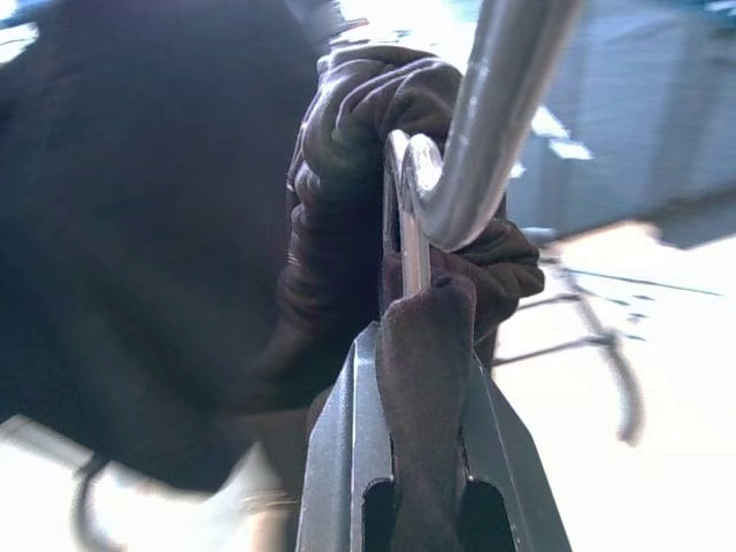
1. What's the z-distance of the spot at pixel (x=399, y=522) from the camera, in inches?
2.5 in
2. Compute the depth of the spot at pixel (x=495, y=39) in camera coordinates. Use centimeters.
7.1 cm
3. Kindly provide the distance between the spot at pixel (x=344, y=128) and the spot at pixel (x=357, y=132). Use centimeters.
0.3 cm
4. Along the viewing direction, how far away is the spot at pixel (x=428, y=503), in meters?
0.065 m
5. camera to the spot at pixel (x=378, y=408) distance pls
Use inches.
2.9 in
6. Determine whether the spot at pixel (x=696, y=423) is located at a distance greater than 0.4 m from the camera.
yep
